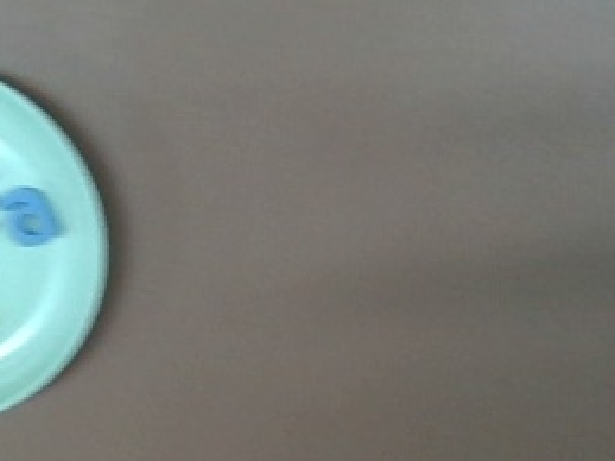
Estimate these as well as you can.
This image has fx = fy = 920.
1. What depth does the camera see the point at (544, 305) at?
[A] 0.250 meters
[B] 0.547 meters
B
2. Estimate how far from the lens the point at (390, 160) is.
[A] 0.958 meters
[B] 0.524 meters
B
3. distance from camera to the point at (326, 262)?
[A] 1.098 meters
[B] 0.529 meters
B
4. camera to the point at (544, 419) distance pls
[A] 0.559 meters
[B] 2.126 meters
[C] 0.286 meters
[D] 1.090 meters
A
